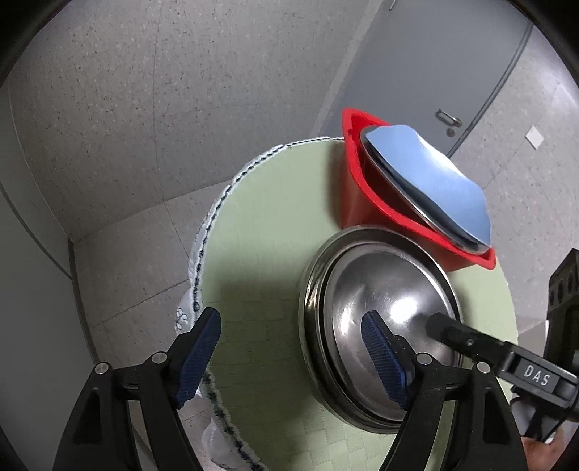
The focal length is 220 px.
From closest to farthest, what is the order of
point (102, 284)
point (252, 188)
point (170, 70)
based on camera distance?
point (252, 188), point (170, 70), point (102, 284)

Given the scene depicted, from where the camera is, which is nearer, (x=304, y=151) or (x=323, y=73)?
(x=304, y=151)

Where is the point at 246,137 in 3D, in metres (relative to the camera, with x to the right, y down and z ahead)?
(-0.263, -0.673, 1.263)

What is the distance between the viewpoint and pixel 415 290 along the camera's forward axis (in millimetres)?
170

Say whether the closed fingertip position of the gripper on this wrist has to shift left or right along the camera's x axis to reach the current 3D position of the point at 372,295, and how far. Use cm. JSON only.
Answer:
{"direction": "right", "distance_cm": 6.4}

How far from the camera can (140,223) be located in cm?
109.5

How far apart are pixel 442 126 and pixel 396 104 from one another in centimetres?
28.9

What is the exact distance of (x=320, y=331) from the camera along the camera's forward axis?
0.125 meters

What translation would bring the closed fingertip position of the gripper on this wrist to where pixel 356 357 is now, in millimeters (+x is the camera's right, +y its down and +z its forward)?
(46, 41, 4)

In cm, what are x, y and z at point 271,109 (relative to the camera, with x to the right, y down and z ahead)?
(-10.4, -82.4, 118.5)

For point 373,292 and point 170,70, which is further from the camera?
point 170,70

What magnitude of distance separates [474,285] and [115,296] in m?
1.306

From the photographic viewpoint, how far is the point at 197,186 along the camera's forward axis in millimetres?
1325

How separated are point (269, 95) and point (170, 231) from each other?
0.957 metres

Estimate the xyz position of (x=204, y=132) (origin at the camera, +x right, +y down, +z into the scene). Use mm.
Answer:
(-454, -605, 1034)

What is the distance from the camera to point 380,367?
0.082 m

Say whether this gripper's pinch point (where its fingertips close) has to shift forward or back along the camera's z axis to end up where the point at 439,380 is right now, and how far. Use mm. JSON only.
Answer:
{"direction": "back", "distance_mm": 76}

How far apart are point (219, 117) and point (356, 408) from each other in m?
1.268

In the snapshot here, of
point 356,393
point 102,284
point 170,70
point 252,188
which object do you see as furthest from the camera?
point 102,284

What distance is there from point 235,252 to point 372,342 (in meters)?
0.147

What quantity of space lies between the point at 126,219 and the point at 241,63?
106.9 cm

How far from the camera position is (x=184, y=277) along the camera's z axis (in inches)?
40.70

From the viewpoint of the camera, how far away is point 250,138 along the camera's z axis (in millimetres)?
1298

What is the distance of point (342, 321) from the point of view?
0.469 feet

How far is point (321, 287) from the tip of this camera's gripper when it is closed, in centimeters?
2.4

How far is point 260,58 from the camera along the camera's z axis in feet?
2.731

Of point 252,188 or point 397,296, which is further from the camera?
point 252,188
